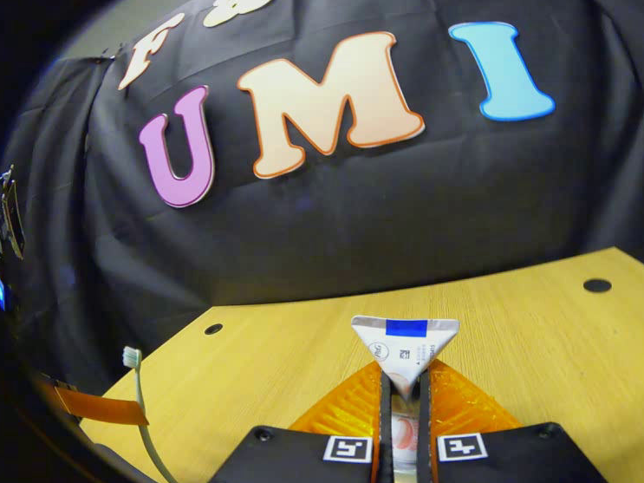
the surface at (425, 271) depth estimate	55 cm.
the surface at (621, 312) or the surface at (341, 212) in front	The surface at (621, 312).
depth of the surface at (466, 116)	44 cm.
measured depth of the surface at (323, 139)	54 cm.
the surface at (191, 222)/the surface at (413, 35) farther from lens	The surface at (191, 222).
